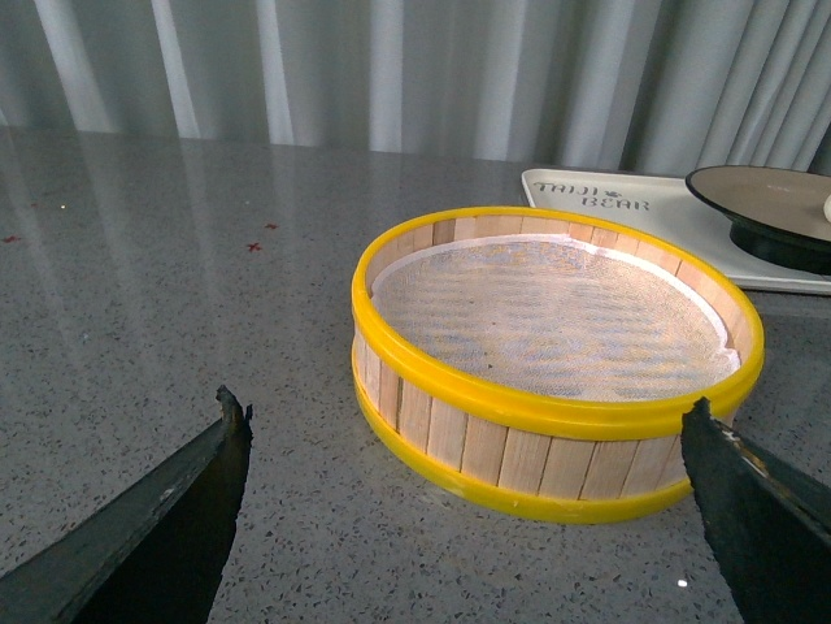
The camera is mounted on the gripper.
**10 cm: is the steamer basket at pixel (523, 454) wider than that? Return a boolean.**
true

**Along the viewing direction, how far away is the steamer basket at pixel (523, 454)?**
approx. 216 mm

